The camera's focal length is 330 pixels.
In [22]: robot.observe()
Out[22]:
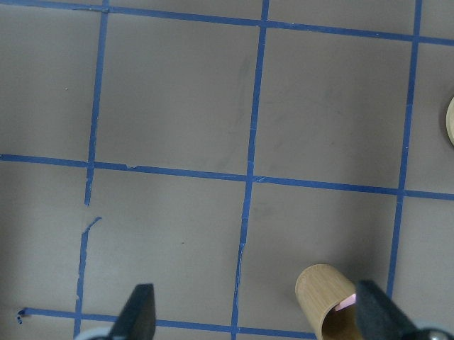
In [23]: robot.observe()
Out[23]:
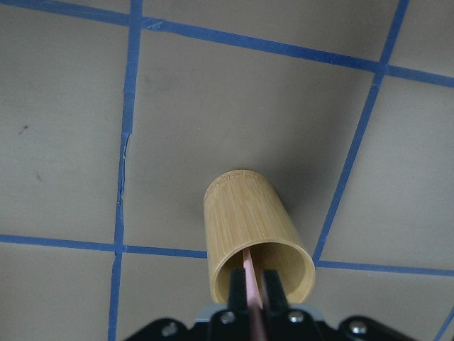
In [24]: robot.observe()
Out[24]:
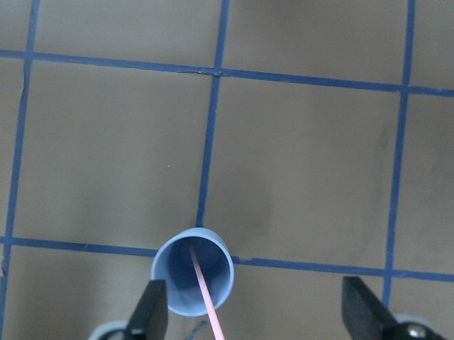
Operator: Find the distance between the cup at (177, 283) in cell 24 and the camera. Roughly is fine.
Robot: Approx. 37 centimetres.
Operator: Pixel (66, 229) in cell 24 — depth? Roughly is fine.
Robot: Approx. 42 centimetres.
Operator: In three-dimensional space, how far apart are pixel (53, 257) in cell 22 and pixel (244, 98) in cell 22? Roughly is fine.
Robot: Approx. 39 centimetres.
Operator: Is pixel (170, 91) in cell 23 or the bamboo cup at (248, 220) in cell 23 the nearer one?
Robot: The bamboo cup at (248, 220) in cell 23.
